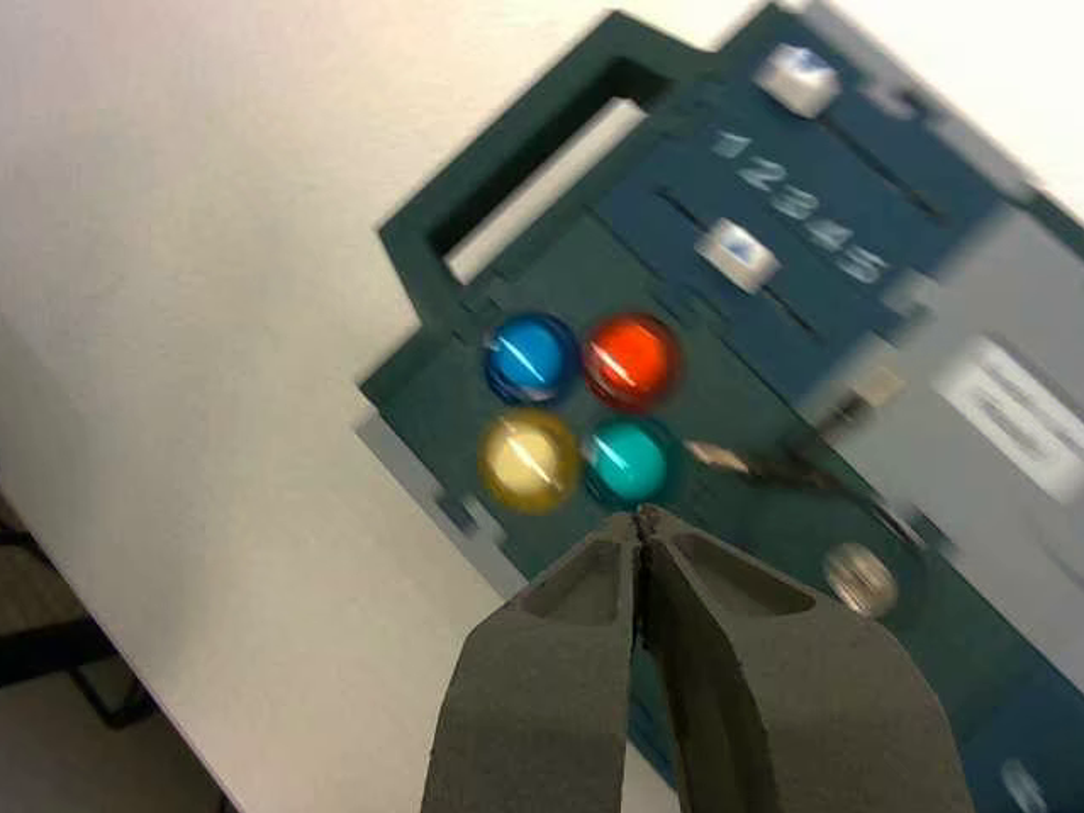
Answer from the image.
(1) what depth is the blue button seen at (x=533, y=357) at
Measure in mm. Roughly is fine.
Solution: 231 mm
(2) How wide does the blue button seen at (x=533, y=357) measure? Measure in mm. Roughly is fine.
Solution: 30 mm
